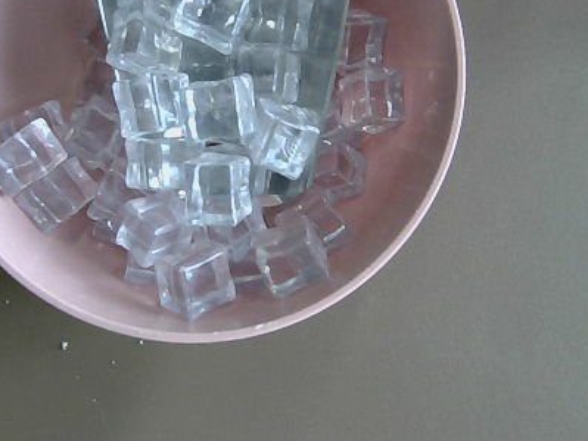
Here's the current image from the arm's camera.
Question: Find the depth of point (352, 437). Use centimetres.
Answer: 34.6 centimetres

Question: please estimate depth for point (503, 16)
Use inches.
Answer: 14.1 inches

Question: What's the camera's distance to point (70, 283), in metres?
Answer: 0.256 metres

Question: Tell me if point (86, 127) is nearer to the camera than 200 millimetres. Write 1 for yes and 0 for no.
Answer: 0

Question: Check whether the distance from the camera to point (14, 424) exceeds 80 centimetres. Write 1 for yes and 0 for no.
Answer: 0

